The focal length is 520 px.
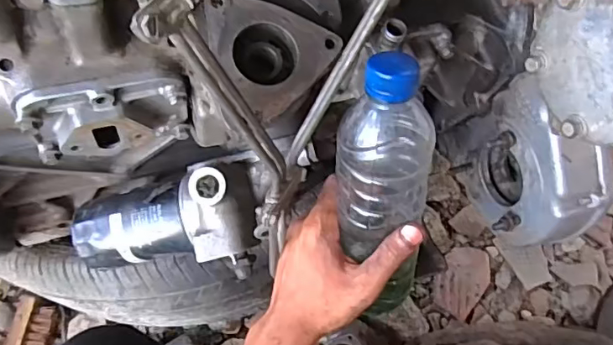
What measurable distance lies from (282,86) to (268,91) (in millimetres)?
12

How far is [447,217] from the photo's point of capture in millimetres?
802

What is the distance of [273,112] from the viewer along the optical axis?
1.202ft

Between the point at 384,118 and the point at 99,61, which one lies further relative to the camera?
the point at 99,61

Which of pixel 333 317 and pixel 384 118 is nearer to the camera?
pixel 384 118

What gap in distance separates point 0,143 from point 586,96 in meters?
0.462

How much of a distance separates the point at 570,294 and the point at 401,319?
0.798 ft

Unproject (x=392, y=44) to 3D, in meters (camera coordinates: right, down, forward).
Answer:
(0.068, -0.100, 0.399)

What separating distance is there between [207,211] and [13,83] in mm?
175

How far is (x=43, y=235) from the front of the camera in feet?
2.042

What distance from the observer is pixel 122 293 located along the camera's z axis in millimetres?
608

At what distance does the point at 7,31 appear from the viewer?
34.5 centimetres

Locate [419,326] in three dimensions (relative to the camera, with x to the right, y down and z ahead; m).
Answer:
(0.158, 0.211, 0.716)

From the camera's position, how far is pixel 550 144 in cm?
45.3

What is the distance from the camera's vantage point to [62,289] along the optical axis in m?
0.623

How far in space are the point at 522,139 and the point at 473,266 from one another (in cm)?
32.4

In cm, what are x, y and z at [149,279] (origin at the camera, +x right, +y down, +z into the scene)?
(-17.3, 12.0, 60.1)

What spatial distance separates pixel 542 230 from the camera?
0.492m

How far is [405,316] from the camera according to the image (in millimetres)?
724

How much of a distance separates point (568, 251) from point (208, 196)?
58.9cm
